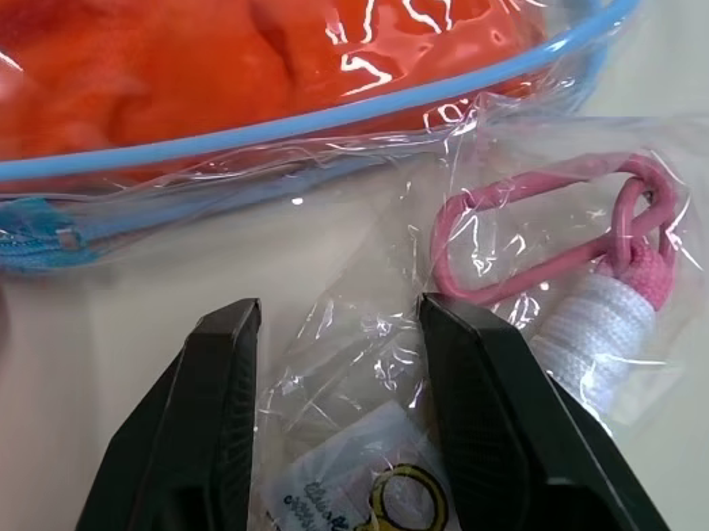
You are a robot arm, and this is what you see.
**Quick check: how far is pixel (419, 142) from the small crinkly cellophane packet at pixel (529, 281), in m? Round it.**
Around 0.04 m

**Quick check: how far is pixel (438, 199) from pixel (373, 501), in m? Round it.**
Around 0.06 m

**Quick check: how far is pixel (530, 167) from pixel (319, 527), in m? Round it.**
Around 0.08 m

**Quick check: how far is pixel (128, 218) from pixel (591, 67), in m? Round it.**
Around 0.10 m

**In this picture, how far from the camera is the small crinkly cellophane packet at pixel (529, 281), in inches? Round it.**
Around 4 in

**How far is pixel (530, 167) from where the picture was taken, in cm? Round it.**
Around 11 cm

